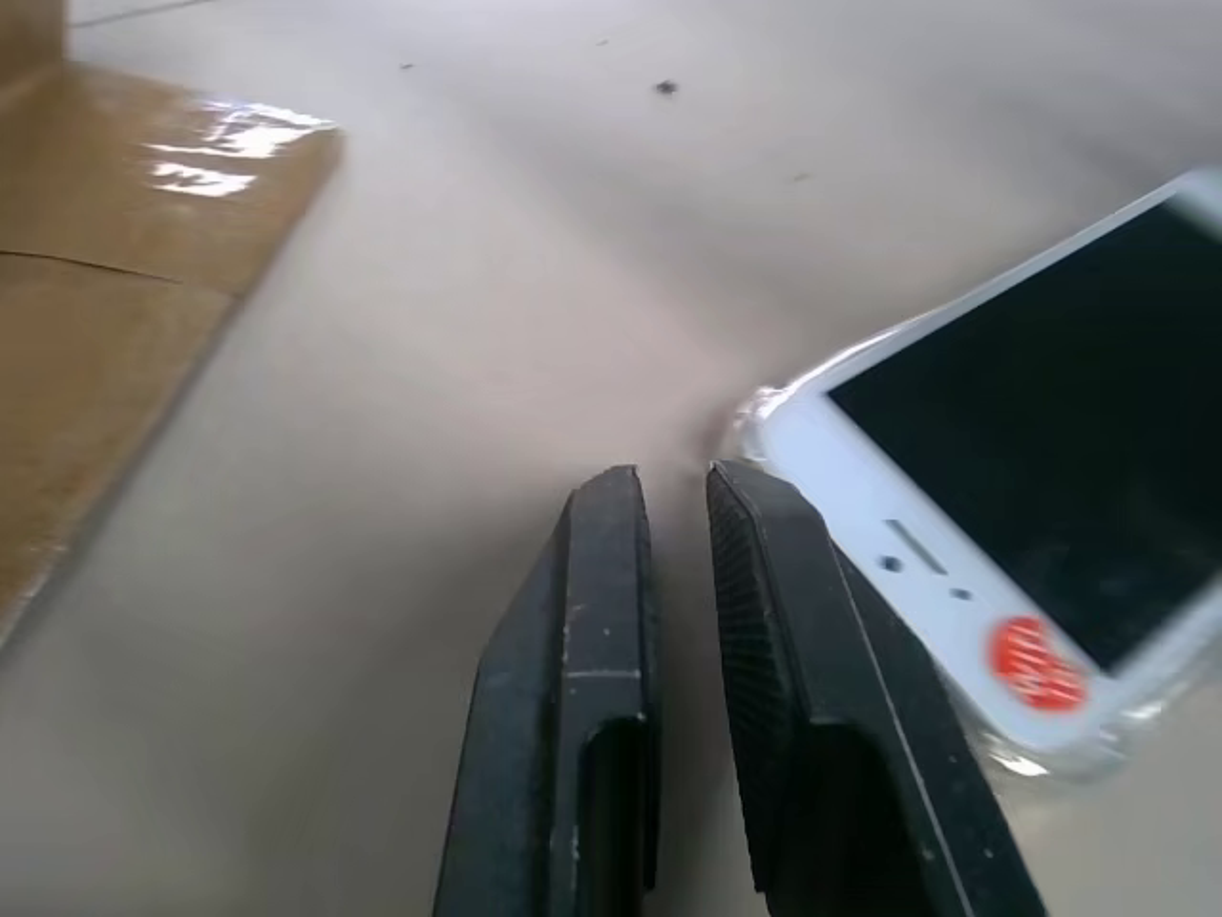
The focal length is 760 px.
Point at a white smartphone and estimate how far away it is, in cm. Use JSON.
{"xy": [1058, 572], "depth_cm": 10.4}
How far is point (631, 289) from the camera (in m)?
0.130
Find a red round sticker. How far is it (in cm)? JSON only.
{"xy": [1024, 660], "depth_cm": 9.6}
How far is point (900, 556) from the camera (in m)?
0.102
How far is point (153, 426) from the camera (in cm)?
10.1
